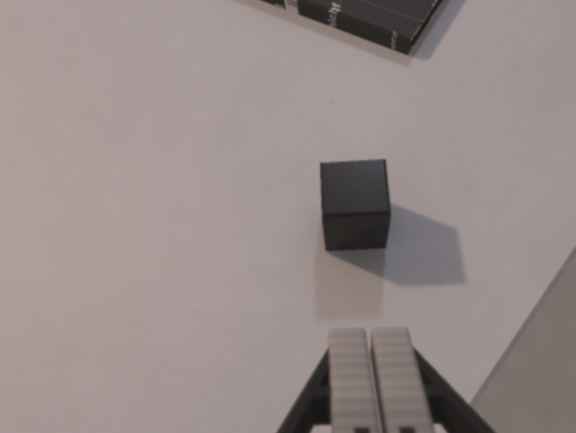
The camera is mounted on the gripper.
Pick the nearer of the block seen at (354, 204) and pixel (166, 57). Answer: The block seen at (354, 204)
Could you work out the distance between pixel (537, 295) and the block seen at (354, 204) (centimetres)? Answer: ~7.4 cm
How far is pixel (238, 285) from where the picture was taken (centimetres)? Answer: ~19.5 cm
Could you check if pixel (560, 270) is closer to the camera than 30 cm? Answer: Yep
